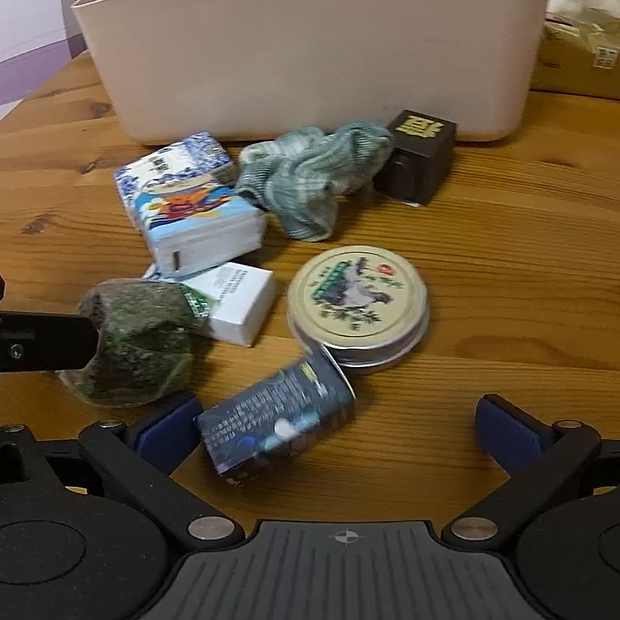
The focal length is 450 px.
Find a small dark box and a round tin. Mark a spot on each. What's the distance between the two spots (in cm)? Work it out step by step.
Small dark box: at (420, 162), depth ≈ 20.9 cm
Round tin: at (357, 299), depth ≈ 16.7 cm
Gap in the image plane ≈ 7.4 cm
Depth gap = 20.9 - 16.7 = 4.2 cm
Total distance = sqrt(gap in the image plane^2 + depth gap^2) = sqrt(7.4^2 + 4.2^2) = 8.5 cm
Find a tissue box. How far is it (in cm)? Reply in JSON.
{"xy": [593, 55], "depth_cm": 27.8}
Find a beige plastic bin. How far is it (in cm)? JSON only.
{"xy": [261, 36], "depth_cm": 20.2}
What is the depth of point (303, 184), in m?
0.181
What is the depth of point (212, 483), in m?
0.144
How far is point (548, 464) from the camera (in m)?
0.074
